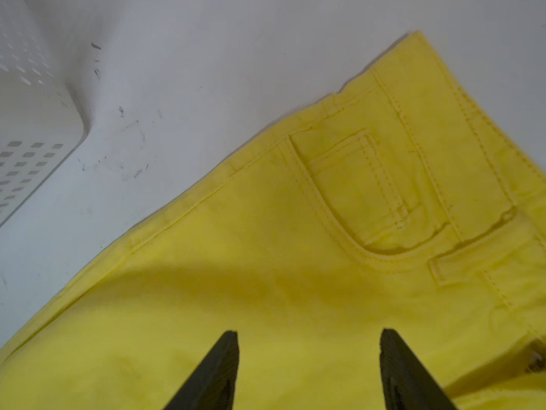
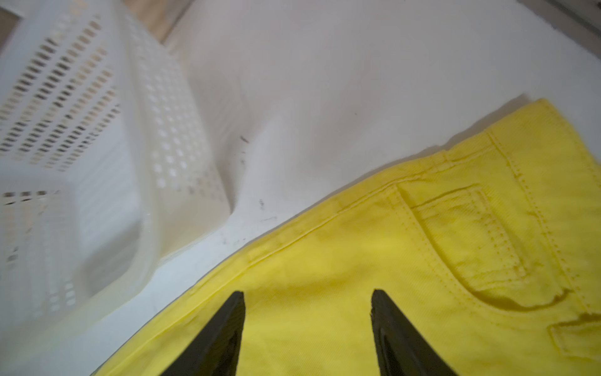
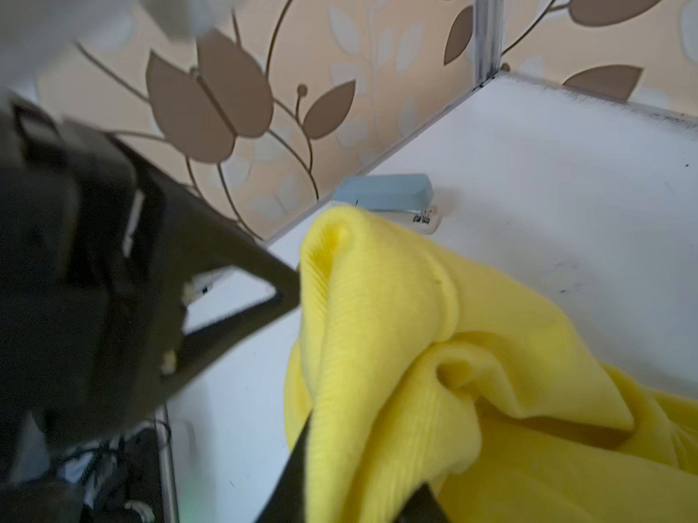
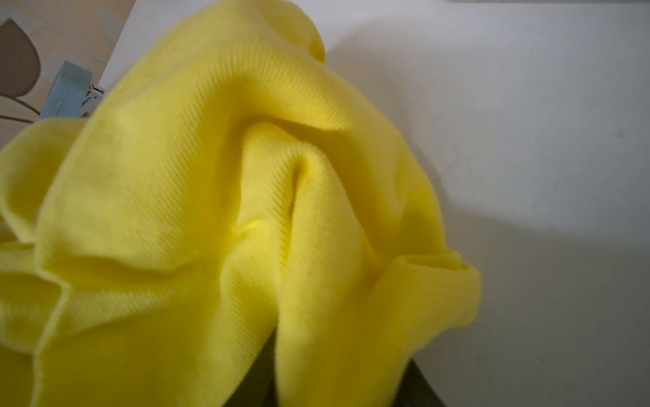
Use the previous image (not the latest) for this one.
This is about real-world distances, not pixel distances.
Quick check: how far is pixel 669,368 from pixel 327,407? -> 316 millimeters
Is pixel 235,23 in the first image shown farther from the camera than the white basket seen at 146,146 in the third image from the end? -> Yes
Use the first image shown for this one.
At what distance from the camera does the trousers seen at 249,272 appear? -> 180 millimeters
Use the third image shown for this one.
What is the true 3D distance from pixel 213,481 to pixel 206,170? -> 386 millimeters
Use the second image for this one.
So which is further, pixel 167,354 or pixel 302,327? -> Pixel 167,354
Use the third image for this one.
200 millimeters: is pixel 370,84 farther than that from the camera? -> Yes
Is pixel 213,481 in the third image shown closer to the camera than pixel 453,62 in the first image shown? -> No
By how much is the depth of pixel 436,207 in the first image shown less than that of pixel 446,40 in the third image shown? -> 432 millimeters
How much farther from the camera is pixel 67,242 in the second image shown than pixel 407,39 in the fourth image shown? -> 162 millimeters
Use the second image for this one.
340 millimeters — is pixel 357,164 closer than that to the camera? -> Yes
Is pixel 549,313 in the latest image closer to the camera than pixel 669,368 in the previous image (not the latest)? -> Yes
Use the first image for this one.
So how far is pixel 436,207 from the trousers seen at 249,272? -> 124 millimeters
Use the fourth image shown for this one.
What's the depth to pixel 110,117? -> 74 millimeters
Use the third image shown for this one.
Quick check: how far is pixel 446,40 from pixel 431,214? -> 394 millimeters
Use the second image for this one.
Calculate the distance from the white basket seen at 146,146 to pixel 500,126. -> 225 millimeters
